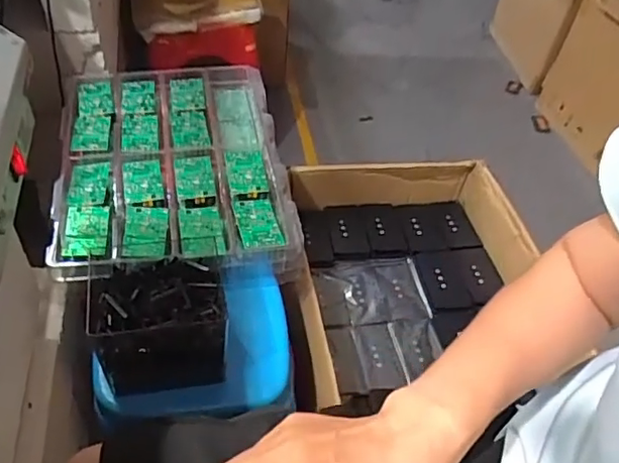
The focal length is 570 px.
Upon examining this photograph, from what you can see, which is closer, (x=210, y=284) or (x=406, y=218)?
(x=210, y=284)

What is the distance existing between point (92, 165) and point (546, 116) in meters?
1.46

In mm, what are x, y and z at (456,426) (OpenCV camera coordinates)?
(84, 113, 324)

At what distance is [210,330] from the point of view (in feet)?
2.15

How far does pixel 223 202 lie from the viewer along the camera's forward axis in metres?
0.88

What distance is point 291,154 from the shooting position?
1926mm

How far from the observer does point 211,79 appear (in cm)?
105.7

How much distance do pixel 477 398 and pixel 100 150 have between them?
0.75m

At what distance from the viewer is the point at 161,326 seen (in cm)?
64.4

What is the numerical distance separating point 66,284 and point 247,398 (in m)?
0.30

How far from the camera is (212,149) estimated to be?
932 mm

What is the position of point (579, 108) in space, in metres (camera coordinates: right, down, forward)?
(0.804, -0.359, 1.845)

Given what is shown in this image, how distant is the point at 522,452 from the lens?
0.43m

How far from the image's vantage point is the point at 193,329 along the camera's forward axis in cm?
64.2

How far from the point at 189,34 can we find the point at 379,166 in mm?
572

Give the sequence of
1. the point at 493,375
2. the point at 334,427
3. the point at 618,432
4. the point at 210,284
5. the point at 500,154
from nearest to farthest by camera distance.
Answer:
the point at 618,432 < the point at 334,427 < the point at 493,375 < the point at 210,284 < the point at 500,154

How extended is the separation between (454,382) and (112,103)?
2.715 ft

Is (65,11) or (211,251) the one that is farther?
(65,11)

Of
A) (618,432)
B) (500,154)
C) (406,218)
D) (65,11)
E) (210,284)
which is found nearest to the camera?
(618,432)

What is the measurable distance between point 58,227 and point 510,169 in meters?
1.30

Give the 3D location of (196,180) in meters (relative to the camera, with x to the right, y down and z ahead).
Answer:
(-0.178, -0.076, 0.875)

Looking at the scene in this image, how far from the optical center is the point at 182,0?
143.2 centimetres

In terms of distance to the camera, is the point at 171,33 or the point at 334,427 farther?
the point at 171,33
